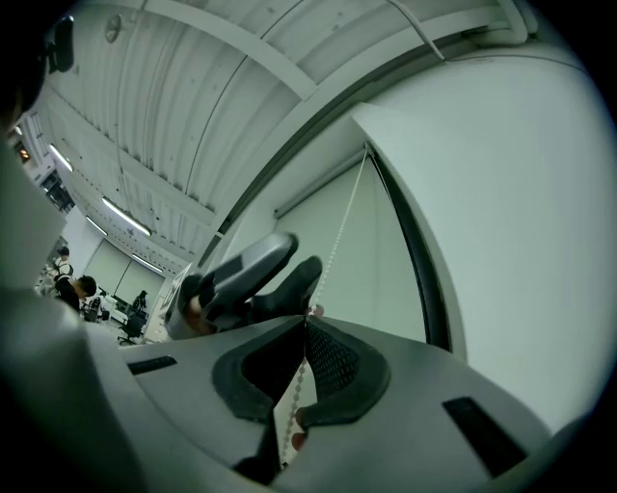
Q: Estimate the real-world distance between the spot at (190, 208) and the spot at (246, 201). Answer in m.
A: 0.766m.
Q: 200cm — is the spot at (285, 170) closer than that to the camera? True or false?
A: True.
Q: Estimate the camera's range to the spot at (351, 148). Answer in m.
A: 0.646m.
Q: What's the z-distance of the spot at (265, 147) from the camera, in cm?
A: 79.5cm.
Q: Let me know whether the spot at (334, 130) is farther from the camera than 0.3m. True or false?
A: True.
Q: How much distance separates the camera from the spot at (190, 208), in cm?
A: 145.3cm.
